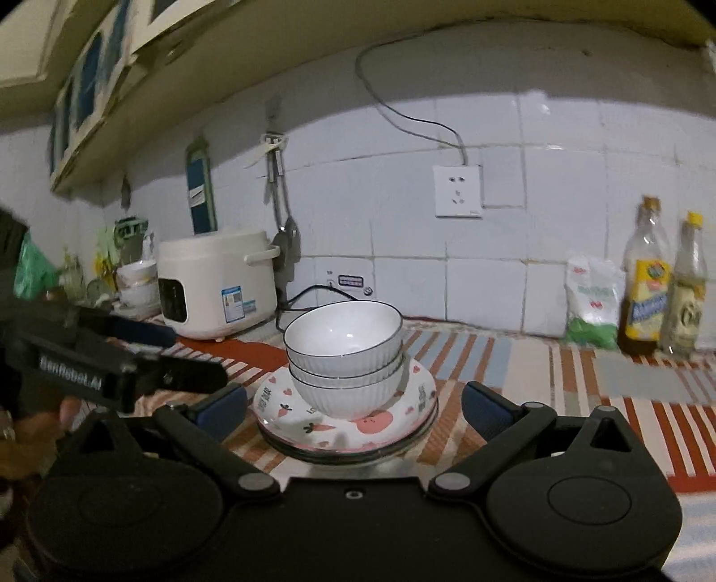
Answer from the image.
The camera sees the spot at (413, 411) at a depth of 33.0 centimeters.
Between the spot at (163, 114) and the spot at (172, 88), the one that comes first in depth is the spot at (172, 88).
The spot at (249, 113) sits 72.2 centimeters from the camera.
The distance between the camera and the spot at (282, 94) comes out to 66.1 centimeters.
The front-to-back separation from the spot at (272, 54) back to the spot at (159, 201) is 50.8 centimeters.
